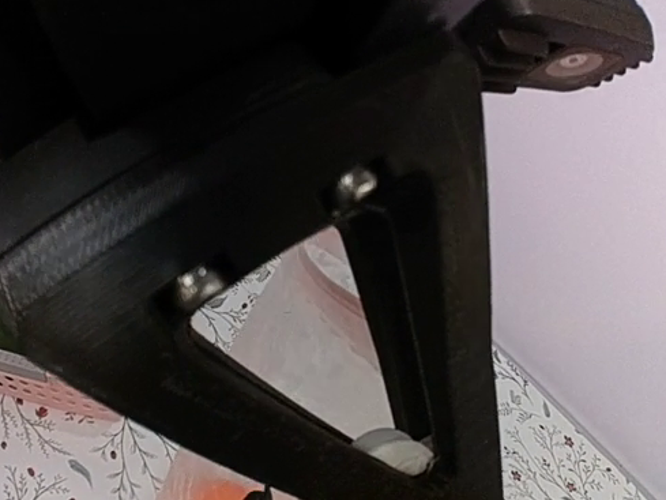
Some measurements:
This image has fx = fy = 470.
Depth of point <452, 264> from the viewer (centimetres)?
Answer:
6.1
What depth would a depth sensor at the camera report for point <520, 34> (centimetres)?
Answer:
8.3
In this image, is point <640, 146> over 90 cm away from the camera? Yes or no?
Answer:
No.
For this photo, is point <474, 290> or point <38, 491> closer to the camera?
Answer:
point <474, 290>
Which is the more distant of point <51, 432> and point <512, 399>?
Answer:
point <512, 399>
